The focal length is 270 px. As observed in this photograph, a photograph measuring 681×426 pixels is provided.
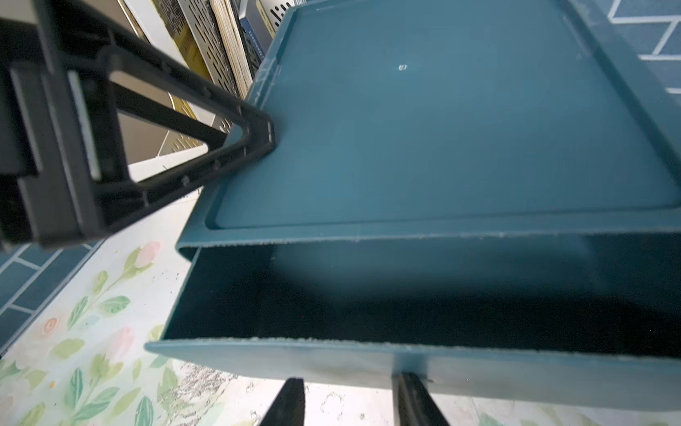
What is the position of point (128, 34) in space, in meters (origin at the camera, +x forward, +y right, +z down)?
(0.092, -0.067, -0.053)

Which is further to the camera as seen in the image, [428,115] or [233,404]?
[233,404]

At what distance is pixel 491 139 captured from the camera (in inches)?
4.38

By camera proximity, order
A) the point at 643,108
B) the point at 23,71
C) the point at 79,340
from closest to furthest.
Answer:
the point at 23,71 < the point at 643,108 < the point at 79,340

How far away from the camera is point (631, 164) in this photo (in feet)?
0.300

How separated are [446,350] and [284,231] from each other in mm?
67

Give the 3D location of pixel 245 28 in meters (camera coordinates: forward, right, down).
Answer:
(0.363, -0.120, -0.216)

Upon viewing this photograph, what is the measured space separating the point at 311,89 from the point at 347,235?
100 millimetres

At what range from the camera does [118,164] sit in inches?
3.41

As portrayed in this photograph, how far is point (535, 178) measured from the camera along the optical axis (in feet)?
0.318

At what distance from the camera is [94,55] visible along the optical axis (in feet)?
0.282

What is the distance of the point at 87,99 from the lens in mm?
83

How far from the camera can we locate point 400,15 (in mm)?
187

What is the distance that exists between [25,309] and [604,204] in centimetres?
74.3

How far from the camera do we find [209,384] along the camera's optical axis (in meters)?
0.303

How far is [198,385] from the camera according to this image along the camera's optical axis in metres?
0.305

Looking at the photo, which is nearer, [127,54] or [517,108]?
[127,54]

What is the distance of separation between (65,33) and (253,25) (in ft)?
1.120

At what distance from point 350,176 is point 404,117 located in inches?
1.57

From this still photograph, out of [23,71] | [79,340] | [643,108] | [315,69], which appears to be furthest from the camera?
[79,340]

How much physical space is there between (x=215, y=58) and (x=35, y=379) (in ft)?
1.605

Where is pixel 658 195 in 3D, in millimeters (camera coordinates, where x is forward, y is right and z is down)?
(84, 98, -5)

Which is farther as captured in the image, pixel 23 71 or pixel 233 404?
pixel 233 404
